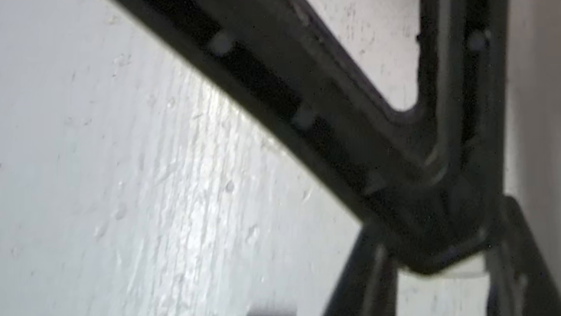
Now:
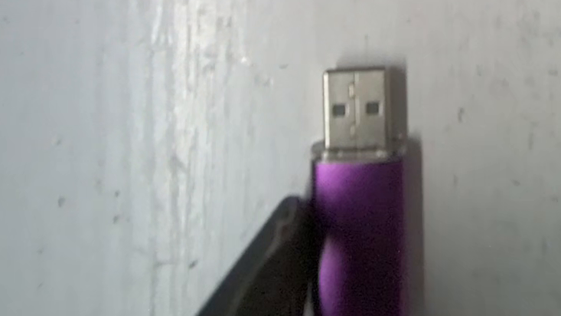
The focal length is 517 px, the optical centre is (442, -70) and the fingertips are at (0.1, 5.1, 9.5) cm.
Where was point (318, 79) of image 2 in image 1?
out of view
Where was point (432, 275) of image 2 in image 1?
out of view
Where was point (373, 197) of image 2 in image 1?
out of view
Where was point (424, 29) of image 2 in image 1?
[314, 285]
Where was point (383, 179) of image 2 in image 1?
out of view
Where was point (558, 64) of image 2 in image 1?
out of view
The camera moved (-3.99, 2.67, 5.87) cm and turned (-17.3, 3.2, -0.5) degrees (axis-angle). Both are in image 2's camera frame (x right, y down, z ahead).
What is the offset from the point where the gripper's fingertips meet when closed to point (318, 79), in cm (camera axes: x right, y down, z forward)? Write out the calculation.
Same point in image 1: out of view, so can't triangulate
Depth by eye ≈ 10.0 cm
Right of the camera ≈ -2.4 cm
Down from the camera ≈ 2.7 cm
Offset = (right, down, depth) - fingertips = (-2.4, 2.7, 10.0) - (0.1, 5.1, 9.5) = (-2.5, -2.4, 0.5) cm
Is that point where the fingertips would close? no
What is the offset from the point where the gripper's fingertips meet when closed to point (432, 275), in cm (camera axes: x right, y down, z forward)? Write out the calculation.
Same point in image 1: out of view, so can't triangulate
Depth by eye ≈ 9.9 cm
Right of the camera ≈ -0.2 cm
Down from the camera ≈ 6.1 cm
Offset = (right, down, depth) - fingertips = (-0.2, 6.1, 9.9) - (0.1, 5.1, 9.5) = (-0.3, 1.0, 0.4) cm
Is that point where the fingertips would close? maybe
